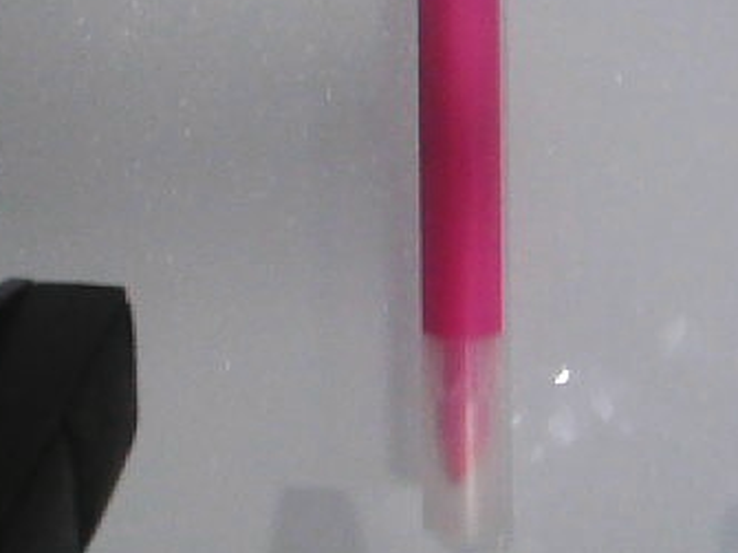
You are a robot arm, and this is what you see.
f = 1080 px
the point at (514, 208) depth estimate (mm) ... 217
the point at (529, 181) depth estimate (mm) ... 216
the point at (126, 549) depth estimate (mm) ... 230
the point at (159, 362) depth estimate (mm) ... 225
